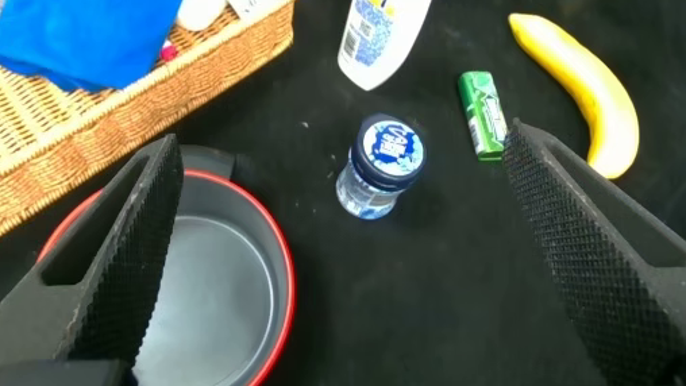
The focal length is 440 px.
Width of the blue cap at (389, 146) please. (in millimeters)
46 millimeters.
